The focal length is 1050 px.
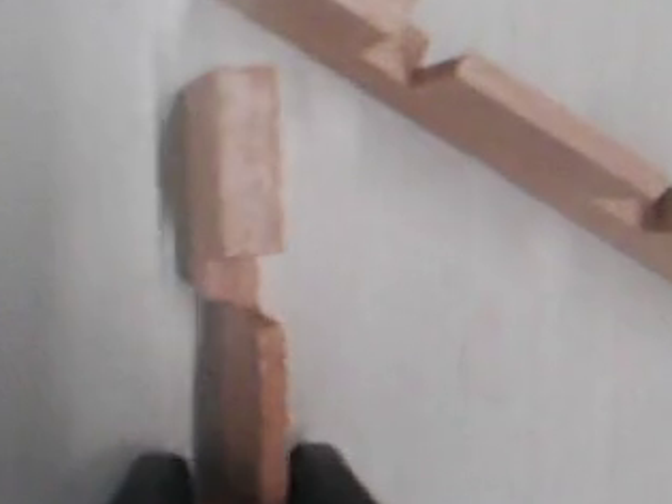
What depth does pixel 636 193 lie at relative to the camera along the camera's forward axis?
11.9 centimetres

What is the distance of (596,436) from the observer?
14.2cm

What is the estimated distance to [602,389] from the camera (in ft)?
0.465

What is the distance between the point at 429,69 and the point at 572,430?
0.175 ft

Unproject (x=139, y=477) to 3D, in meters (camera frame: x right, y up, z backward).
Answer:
(-0.020, -0.023, -0.106)

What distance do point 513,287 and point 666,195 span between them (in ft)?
0.070

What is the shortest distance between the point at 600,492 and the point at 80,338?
2.79 inches

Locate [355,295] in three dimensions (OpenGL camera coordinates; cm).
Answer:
(0.2, -0.5, -13.1)

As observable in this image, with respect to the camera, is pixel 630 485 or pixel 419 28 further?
pixel 630 485

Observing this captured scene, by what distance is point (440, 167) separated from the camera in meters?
0.133

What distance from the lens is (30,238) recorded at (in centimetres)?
11.9

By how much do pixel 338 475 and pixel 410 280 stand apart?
0.108 feet

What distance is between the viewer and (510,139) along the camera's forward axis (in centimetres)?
12.0

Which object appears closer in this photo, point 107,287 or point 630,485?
point 107,287

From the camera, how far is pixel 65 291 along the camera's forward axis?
0.121m

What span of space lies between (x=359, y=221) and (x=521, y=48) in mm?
29

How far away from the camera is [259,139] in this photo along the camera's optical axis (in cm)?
11.5

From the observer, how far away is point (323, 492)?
103mm

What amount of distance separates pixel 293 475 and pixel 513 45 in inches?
2.39

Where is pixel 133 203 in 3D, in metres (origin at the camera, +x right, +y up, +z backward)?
(-0.024, 0.006, -0.122)
